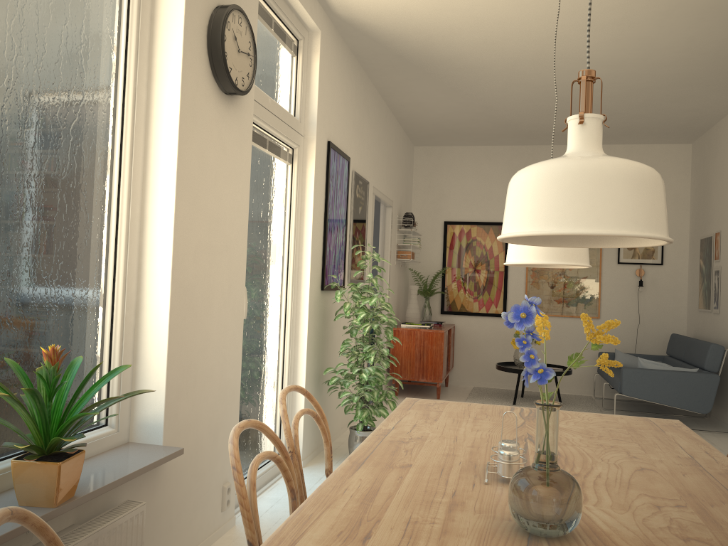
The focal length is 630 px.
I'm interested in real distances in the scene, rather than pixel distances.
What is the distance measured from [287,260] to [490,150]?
14.6 feet

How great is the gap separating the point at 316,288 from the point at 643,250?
4660 millimetres

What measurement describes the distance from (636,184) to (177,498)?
221 cm

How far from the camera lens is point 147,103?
239 centimetres

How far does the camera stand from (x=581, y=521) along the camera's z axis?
3.57ft

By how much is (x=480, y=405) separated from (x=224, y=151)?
151 cm

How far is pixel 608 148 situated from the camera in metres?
7.31

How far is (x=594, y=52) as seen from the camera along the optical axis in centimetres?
456

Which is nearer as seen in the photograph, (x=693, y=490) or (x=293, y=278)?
(x=693, y=490)

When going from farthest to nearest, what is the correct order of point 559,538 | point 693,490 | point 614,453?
1. point 614,453
2. point 693,490
3. point 559,538

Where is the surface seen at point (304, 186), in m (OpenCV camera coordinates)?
(-0.37, -0.52, 3.98)

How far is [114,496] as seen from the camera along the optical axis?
2.04 metres

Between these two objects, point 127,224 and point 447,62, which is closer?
point 127,224

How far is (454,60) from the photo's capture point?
4.82 m

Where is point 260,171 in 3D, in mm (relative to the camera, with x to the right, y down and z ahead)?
(-562, -525, 3423)

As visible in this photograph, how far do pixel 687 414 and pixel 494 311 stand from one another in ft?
7.46

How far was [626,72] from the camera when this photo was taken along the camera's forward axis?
4921 mm

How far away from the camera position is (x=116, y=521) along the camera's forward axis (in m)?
1.89

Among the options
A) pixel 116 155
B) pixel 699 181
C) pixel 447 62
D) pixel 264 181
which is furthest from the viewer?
pixel 699 181

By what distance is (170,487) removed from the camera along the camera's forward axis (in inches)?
93.8

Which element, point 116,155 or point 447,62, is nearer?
point 116,155

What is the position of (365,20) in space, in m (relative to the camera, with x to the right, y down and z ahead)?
(0.01, -1.64, 4.16)

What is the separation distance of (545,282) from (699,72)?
3070mm
